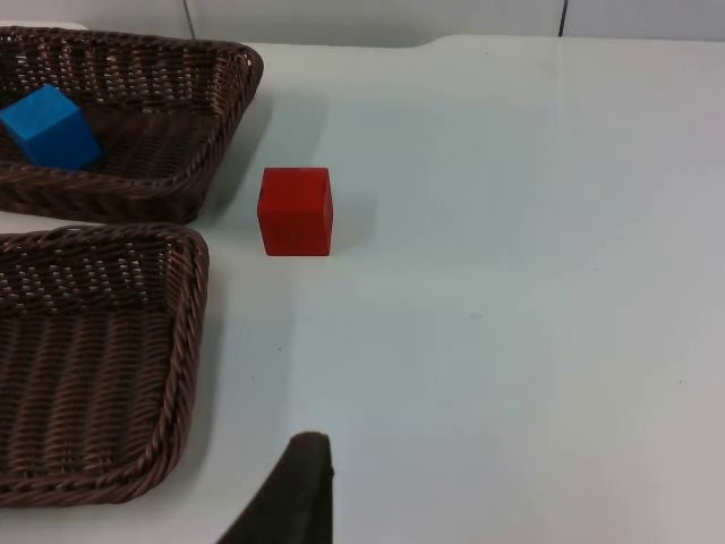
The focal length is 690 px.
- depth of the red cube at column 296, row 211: 19.5 in
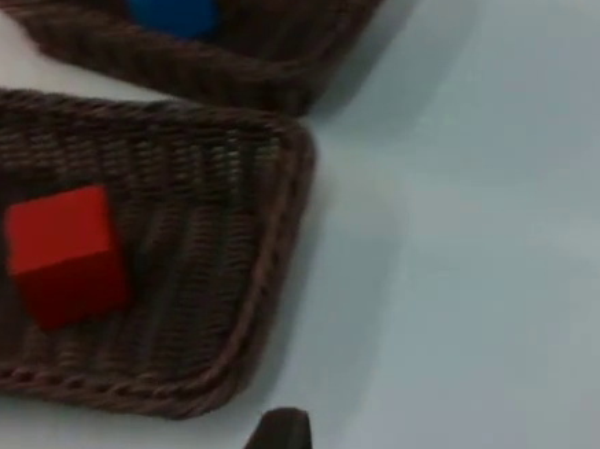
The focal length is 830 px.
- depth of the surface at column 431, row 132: 22.0 in
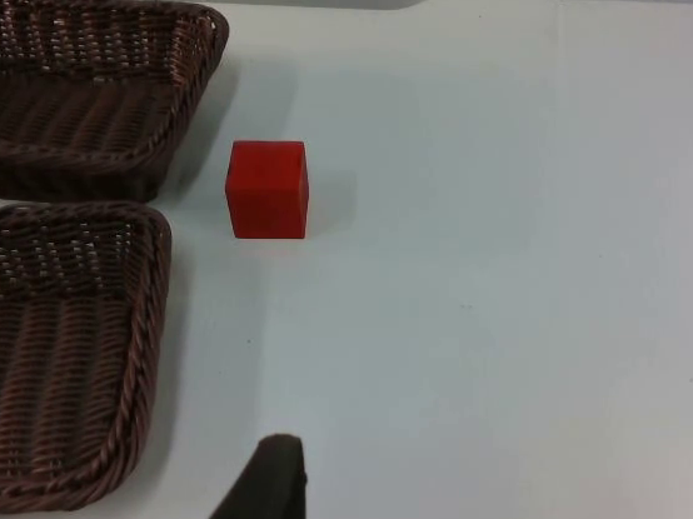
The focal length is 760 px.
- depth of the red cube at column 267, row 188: 19.5 in
